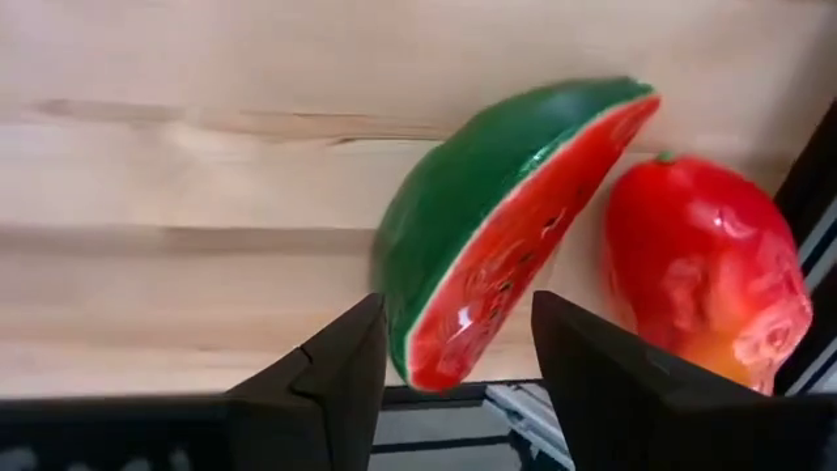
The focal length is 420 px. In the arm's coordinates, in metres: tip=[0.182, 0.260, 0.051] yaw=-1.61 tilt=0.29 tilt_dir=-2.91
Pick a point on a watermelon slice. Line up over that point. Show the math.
Watermelon slice: at (495, 191)
Going straight down, the gripper lands at: (457, 259)
Gap right in the image ≈ 0.010 m
Gap up in the image ≈ 0.019 m
Image right, in the arm's axes = (cos(yaw), sin(yaw)) = (cos(-1.61), sin(-1.61)) = (-0.039, -0.999)
Image up, in the arm's axes = (-sin(yaw), cos(yaw)) = (0.999, -0.039)
Move = gap right × image right + gap up × image up = 0.010 × (-0.039, -0.999) + 0.019 × (0.999, -0.039) = (0.019, -0.011) m
New position = tip + move = (0.182, 0.260) + (0.019, -0.011) = (0.201, 0.249) m
Distance to move = √(0.019² + (-0.011)²) = 0.022 m
Already lined up (within 0.02 m)? 0.022 ≥ 0.02, so no
